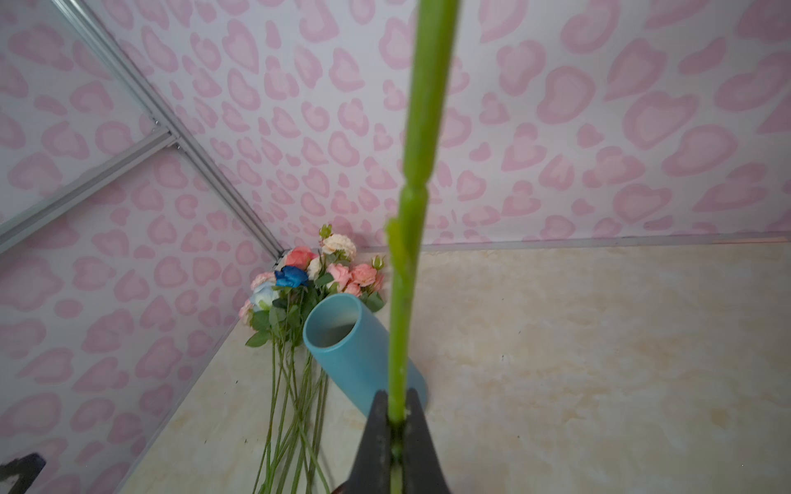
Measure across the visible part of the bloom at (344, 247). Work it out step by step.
Actual size ≈ 7.5 cm
Endpoints: (323, 240), (356, 251)
Size in pixels = √((356 − 323)² + (251 − 240)²) = 35 px
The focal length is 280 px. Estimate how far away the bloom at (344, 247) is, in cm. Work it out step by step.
Depth = focal length × actual size / size in pixels = 280 × 7.5 / 35 = 60.0 cm
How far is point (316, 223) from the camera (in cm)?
75.9
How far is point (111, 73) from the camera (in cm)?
57.3
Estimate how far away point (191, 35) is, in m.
0.505
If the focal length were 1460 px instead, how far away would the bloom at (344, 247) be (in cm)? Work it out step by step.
Depth = focal length × actual size / size in pixels = 1460 × 7.5 / 35 = 312.9 cm
